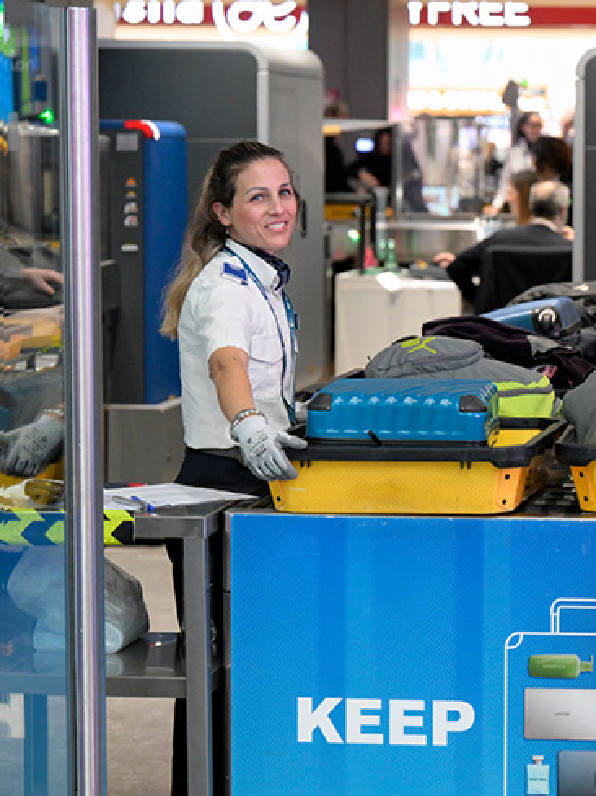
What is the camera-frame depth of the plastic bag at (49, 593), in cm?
450.0
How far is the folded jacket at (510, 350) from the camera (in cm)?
690.6
